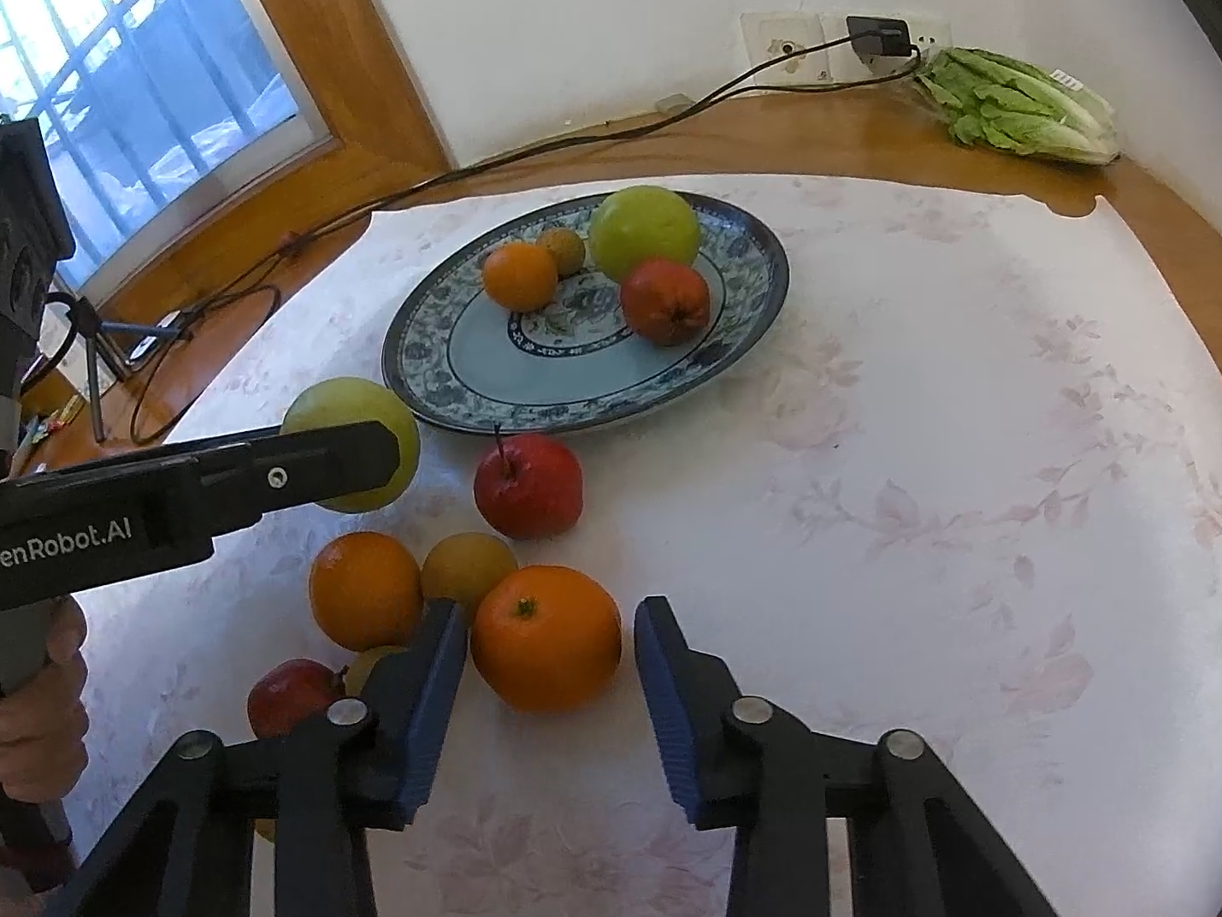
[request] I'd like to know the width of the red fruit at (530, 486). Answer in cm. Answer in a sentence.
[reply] It measures about 3.0 centimetres.
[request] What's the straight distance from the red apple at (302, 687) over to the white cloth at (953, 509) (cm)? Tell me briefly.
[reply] Best guess: 18.8 centimetres.
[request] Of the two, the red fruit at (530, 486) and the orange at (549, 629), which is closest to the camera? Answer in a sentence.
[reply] The orange is closest.
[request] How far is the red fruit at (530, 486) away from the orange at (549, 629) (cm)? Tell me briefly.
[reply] About 4.3 centimetres apart.
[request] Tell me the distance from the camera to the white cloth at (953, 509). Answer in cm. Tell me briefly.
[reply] Around 11.9 centimetres.
